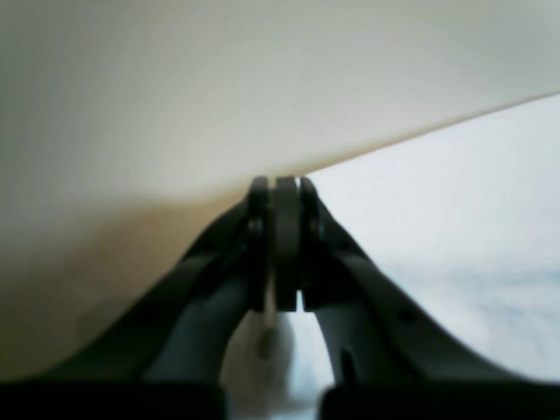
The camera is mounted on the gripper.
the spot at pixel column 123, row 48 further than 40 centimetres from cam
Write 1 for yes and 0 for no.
0
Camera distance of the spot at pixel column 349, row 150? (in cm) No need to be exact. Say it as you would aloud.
Seventeen centimetres.
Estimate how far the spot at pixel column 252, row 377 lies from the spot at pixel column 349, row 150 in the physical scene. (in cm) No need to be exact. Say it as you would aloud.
Thirteen centimetres.
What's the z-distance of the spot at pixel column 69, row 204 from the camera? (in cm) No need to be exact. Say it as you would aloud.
Eighteen centimetres.
